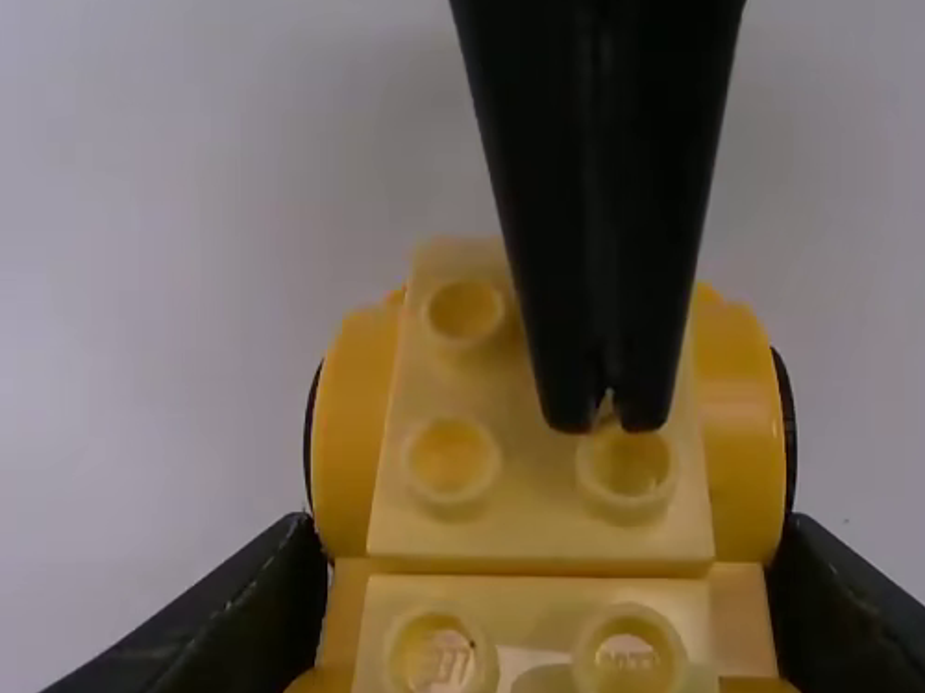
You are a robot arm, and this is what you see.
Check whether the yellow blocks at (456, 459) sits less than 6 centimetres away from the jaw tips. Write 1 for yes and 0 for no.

1

